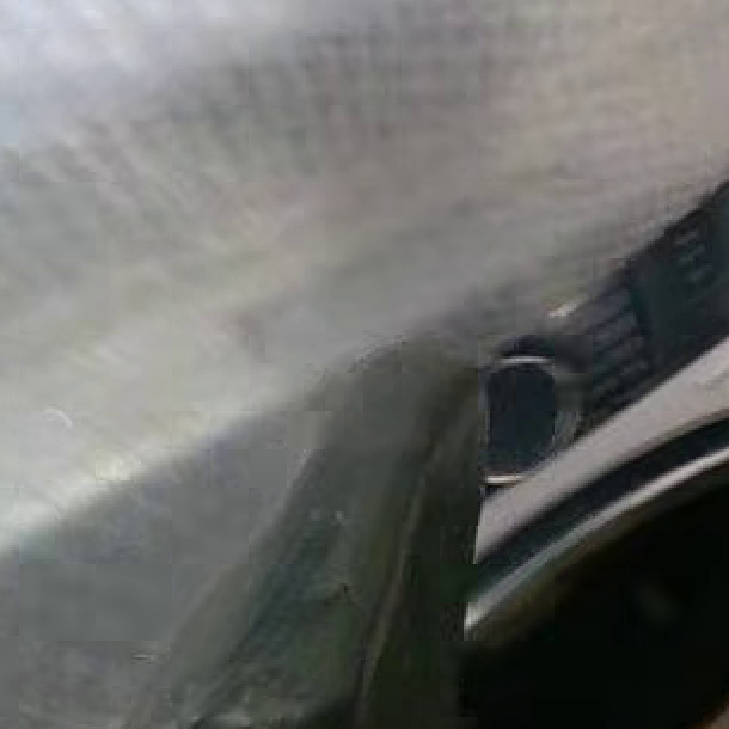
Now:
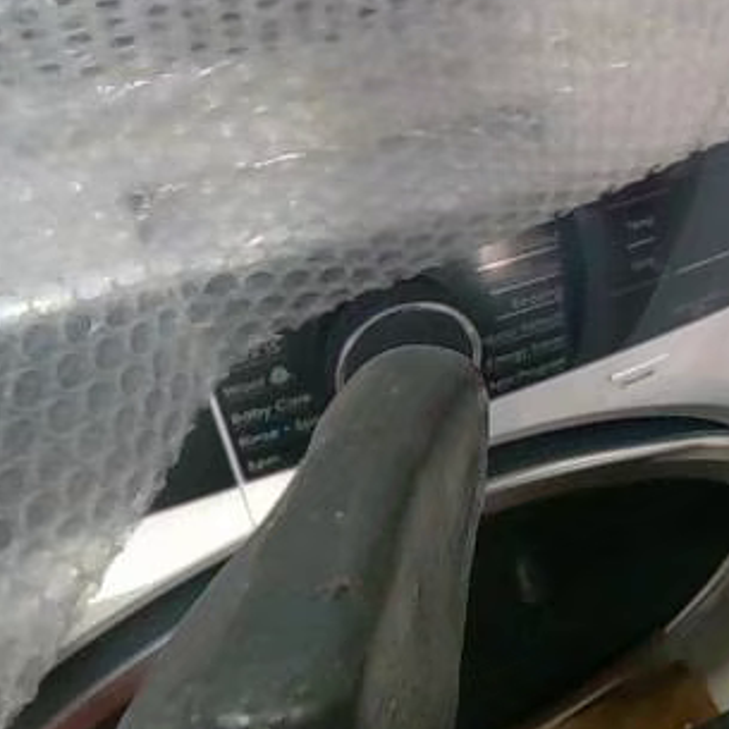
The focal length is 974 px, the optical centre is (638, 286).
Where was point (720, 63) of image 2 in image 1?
out of view
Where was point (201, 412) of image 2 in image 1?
hidden
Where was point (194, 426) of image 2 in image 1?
hidden
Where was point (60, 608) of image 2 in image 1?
hidden
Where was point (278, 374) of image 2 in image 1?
hidden
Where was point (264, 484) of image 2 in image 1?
hidden
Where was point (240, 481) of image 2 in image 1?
hidden
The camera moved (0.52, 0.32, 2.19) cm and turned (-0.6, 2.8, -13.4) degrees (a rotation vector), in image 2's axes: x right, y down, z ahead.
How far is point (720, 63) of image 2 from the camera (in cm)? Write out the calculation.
In image 1: out of view, so can't triangulate
Depth by eye ≈ 28.7 cm
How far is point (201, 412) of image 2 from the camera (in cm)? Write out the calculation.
In image 1: hidden, so can't triangulate
Depth by eye ≈ 27.7 cm
